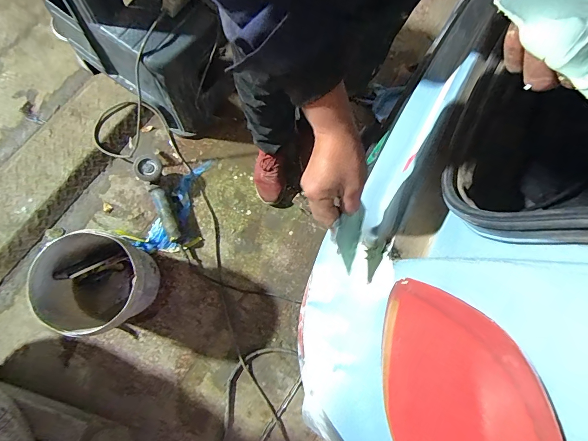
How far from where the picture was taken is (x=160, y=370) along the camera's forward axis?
3.385 feet

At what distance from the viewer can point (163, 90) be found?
98.6 cm

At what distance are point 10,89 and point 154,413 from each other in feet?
3.913

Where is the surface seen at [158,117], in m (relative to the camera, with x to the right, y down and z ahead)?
(-0.483, -0.365, 1.184)

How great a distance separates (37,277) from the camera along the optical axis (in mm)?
845

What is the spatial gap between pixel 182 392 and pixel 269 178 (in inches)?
28.62

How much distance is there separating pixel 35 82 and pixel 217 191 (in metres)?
0.747

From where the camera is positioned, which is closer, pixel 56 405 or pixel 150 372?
pixel 56 405

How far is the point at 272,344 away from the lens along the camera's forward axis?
107.7 centimetres

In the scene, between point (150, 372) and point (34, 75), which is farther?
point (34, 75)

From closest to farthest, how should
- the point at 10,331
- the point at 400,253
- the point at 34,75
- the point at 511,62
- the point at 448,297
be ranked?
the point at 511,62
the point at 448,297
the point at 400,253
the point at 10,331
the point at 34,75

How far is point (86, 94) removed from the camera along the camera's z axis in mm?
1161

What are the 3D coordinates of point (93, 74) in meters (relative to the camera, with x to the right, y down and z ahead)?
(-0.710, -0.519, 1.182)

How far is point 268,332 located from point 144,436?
47.4 cm

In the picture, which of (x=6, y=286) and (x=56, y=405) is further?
(x=6, y=286)

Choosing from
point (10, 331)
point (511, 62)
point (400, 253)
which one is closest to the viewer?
point (511, 62)

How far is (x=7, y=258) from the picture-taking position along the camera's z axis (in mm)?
1030

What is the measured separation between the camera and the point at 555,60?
16.0cm

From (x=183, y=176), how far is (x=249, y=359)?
65.3cm

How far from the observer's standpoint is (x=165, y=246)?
1100 millimetres

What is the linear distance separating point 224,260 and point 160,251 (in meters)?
0.208

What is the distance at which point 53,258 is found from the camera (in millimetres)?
879

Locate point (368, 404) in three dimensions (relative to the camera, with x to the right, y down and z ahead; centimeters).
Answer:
(9.8, 24.3, 43.9)
